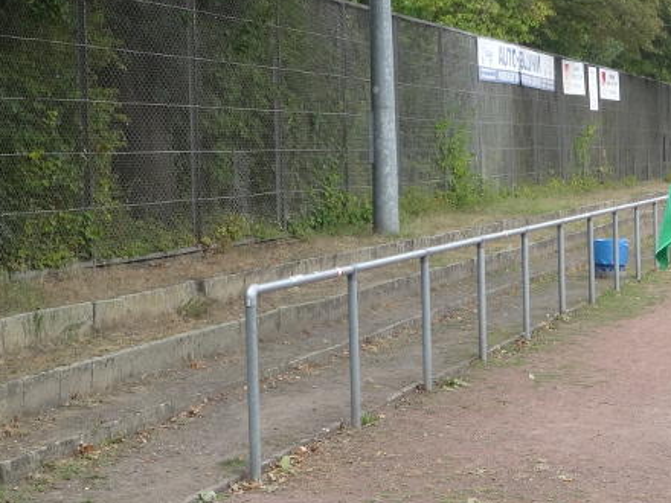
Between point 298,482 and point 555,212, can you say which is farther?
point 555,212

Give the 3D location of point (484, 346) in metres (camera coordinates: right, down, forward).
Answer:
(1.17, 0.75, 11.73)

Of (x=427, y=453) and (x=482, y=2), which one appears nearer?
(x=427, y=453)

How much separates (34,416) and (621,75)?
30672 mm

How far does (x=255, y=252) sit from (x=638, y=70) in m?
33.9

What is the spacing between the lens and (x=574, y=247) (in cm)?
2082

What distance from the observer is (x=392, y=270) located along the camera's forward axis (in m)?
15.9

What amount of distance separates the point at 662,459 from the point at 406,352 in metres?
4.26

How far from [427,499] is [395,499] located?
155 mm

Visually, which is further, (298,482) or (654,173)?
(654,173)

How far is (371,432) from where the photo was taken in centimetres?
894

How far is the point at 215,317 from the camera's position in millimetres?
12050

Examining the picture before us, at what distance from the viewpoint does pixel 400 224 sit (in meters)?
19.5

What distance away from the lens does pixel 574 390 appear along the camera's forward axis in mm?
10432

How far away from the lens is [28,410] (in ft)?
28.3

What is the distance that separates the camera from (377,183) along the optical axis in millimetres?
18202

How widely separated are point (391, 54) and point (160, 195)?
187 inches

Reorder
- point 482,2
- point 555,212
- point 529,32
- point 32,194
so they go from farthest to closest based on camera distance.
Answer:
point 529,32 → point 482,2 → point 555,212 → point 32,194

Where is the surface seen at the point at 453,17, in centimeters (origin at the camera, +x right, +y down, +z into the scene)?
(241, -477, 3026)

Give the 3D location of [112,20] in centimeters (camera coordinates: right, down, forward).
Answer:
(-201, -208, 1349)

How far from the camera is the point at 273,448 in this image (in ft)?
27.1

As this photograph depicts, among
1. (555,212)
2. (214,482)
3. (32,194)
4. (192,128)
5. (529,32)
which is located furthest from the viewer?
(529,32)

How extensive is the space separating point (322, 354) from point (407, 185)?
10744 mm
